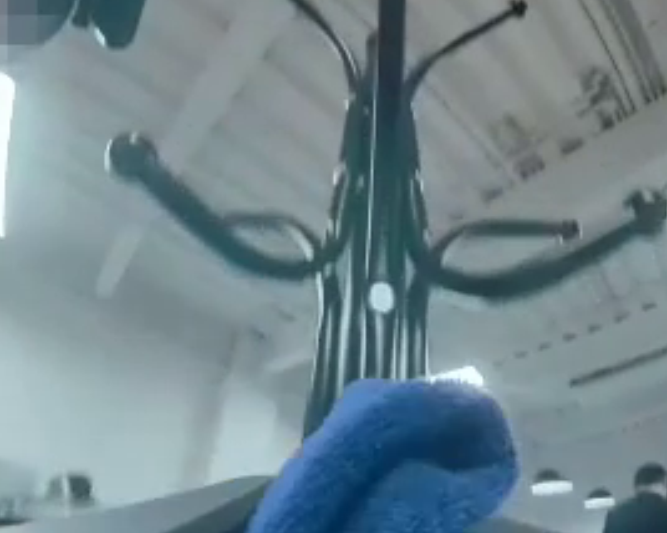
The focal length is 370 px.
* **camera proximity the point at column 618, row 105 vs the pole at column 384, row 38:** the pole at column 384, row 38
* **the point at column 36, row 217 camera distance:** 2.3 m
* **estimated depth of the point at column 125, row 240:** 2.0 m
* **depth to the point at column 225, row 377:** 2.9 m
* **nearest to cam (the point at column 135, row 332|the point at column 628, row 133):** the point at column 628, row 133
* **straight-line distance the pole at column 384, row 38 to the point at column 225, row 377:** 3.1 m
